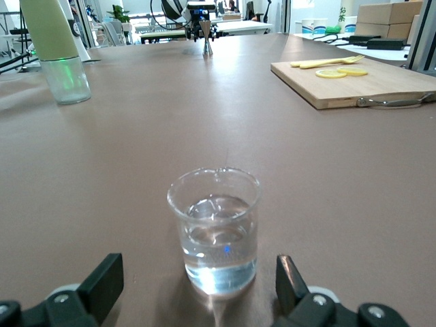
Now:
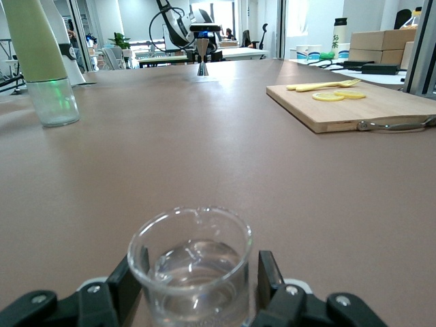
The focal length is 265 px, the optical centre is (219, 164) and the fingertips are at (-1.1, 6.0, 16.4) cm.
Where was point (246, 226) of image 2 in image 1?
[256, 181]
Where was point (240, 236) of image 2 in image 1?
[251, 190]
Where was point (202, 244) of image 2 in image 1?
[221, 199]
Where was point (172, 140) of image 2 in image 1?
[182, 116]
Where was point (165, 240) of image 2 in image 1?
[192, 195]
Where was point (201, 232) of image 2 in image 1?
[220, 188]
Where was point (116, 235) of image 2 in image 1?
[139, 201]
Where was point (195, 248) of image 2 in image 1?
[216, 202]
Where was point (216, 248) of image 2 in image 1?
[232, 203]
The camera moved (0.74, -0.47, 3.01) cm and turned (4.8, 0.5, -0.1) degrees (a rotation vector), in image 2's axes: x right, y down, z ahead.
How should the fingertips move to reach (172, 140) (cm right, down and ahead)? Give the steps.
In image 1: (182, 116)
Lens distortion: small
Without the rotation = (182, 116) rotated by (-4.8, -0.5, 0.1) degrees = (180, 139)
Parallax in x = 180 - 172 = 8 px, too small to triangulate
Depth ≈ 38.9 cm
Right of the camera = (x - centre x) × depth / focal length = (172 - 219) × 38.9 / 265 = -6.9 cm
Down from the camera = (y - centre y) × depth / focal length = (140 - 164) × 38.9 / 265 = -3.5 cm
From the fingertips = (right, down, depth) - fingertips = (-6.9, -3.5, 38.9) - (-1.1, 6.0, 16.4) = (-5.8, -9.5, 22.5) cm
Between the fingers? no
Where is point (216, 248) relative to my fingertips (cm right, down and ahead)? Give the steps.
In image 1: (232, 203)
Lens distortion: small
Without the rotation = (232, 203) rotated by (-4.8, -0.5, 0.1) degrees = (230, 226)
Parallax in y = 226 - 248 = -22 px
Pixels from centre = 226 - 164 = 62 px
Depth = (focal length × move down - pixels from centre × move ahead) / parallax = (265 × (-0.47) - 62 × 3.01) / (-22) = (-124.55 - 186.62) / (-22) = -311.17 / (-22) = 14.1 cm
Right of the camera = (x - centre x) × depth / focal length = (216 - 219) × 14.1 / 265 = -0.2 cm
Down from the camera = (y - centre y) × depth / focal length = (248 - 164) × 14.1 / 265 = 4.5 cm
From the fingertips = (right, down, depth) - fingertips = (-0.2, 4.5, 14.1) - (-1.1, 6.0, 16.4) = (0.9, -1.5, -2.3) cm
Between the fingers? maybe
